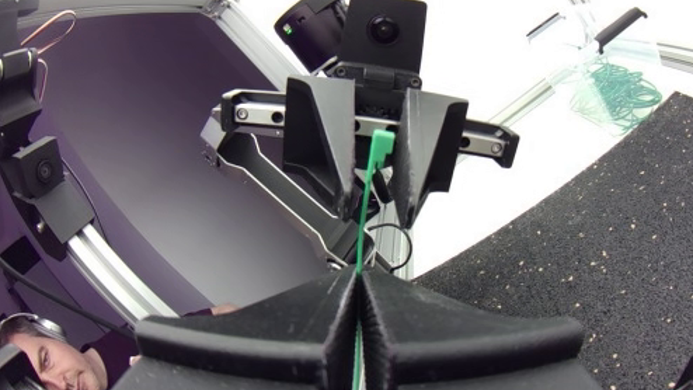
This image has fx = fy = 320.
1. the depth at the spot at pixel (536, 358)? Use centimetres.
The camera is 3.6 centimetres from the spot at pixel (536, 358).
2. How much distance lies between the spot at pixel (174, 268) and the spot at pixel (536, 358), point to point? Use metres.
That's roughly 1.575 metres.
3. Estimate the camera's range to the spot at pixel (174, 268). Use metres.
About 1.326 metres.
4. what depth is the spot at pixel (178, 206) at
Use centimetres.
It's about 152.8 centimetres away.
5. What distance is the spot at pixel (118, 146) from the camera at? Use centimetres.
Approximately 136.0 centimetres.
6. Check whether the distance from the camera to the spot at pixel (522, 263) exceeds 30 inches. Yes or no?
No
